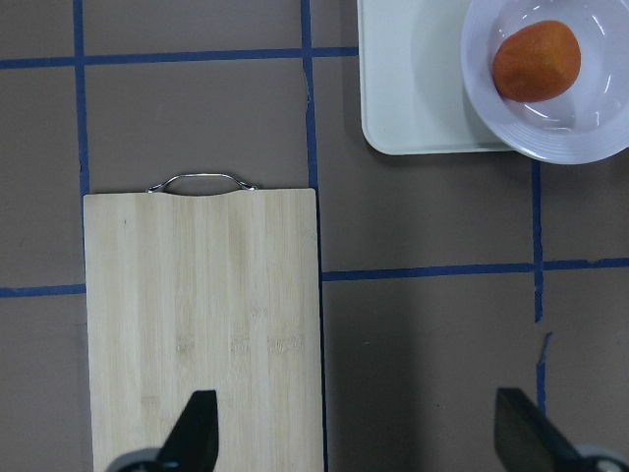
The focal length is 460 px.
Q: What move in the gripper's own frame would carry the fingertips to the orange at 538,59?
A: 186 millimetres to the right, 190 millimetres up, 278 millimetres forward.
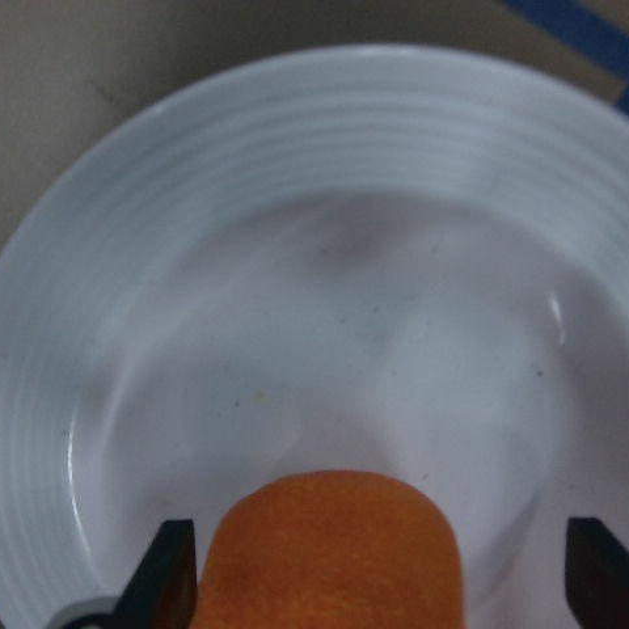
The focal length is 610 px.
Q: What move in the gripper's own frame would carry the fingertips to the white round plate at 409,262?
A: 10 millimetres to the right, 71 millimetres up, 13 millimetres forward.
